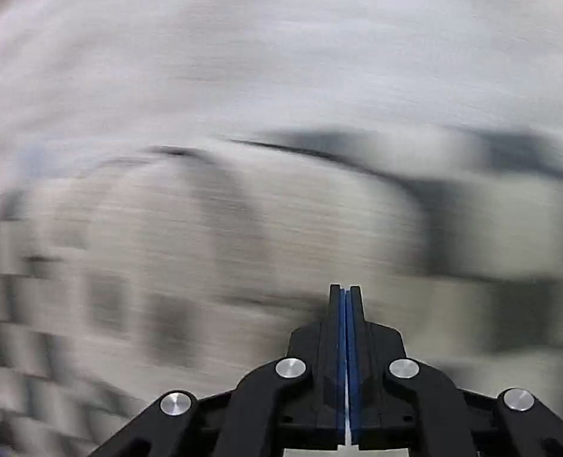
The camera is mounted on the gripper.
How far away from the viewer does pixel <158, 107> sit in centimetres? Roughly is fine.
Around 29cm.
How far away from the viewer does pixel <453, 244> sit in centimetres? Roughly is fine.
Around 19cm.
How far away from the viewer does pixel <288, 32> sit in centimetres? Roughly is fine.
Around 26cm.
